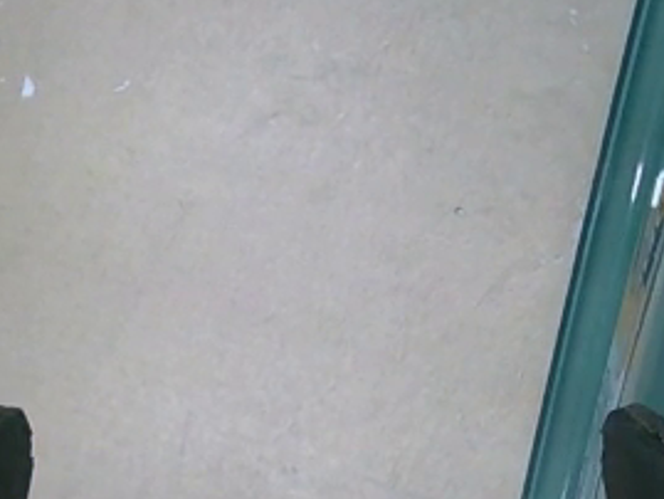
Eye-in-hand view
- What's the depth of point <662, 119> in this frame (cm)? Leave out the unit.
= 25.6
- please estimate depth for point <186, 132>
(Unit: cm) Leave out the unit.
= 30.8
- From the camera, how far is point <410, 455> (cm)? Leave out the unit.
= 28.6
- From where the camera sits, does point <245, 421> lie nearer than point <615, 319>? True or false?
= False
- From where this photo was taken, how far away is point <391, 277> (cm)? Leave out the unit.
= 28.6
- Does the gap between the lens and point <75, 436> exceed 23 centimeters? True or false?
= True
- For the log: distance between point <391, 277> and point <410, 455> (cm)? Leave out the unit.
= 5.3
